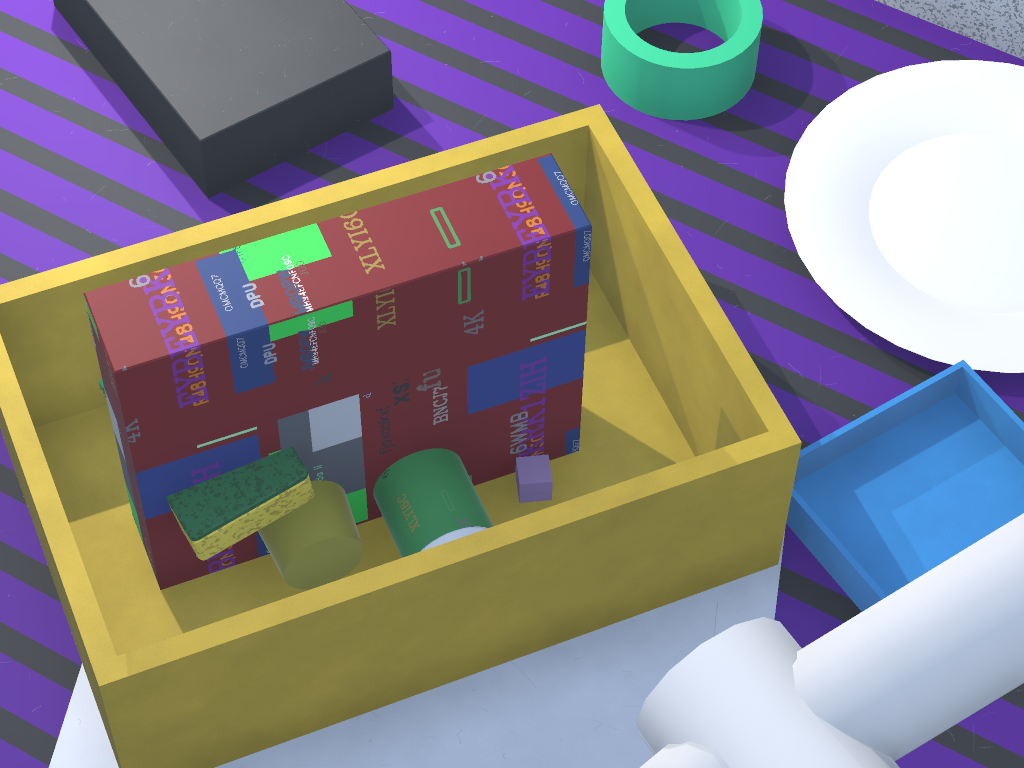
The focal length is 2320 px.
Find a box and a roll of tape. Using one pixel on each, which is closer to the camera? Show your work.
Box: at (353, 349), depth ≈ 118.5 cm
Roll of tape: at (675, 73), depth ≈ 147.4 cm
Depths: 118.5 < 147.4
Closer to the camera: box
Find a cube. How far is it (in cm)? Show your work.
Position in the image: (534, 478)
Opposite edges: (532, 456), (536, 500)
Apparent size = √((536 - 532)² + (500 - 456)²) = 44 px
Actual size ≈ 2.6 cm
Depth = focal length · actual size / apparent size = 2320 · 2.6 / 44 = 137.1 cm
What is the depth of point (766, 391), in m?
1.23
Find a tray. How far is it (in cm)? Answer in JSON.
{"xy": [909, 484], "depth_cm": 133.7}
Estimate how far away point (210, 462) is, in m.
1.21
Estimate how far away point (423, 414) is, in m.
1.25
